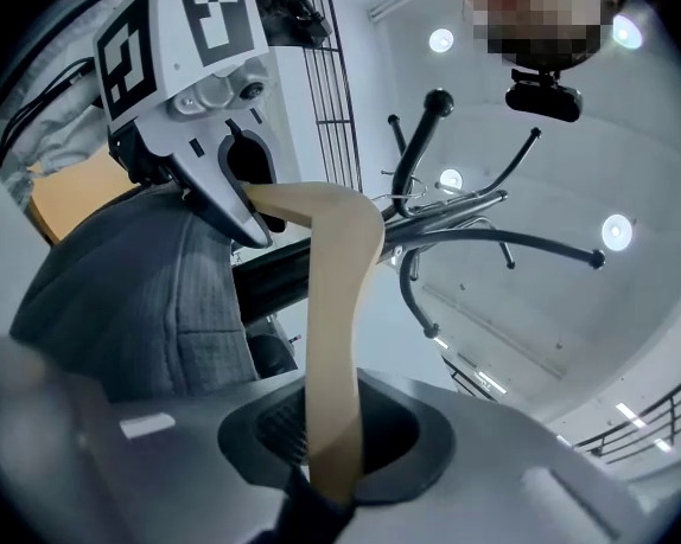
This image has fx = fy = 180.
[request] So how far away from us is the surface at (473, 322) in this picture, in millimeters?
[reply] approximately 4338mm
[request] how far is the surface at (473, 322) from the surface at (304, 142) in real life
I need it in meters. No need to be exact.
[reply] approximately 6.17m
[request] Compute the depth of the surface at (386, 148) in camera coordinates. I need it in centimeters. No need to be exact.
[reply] approximately 376cm
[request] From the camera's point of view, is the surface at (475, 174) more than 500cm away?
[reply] no
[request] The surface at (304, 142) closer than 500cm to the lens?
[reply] yes
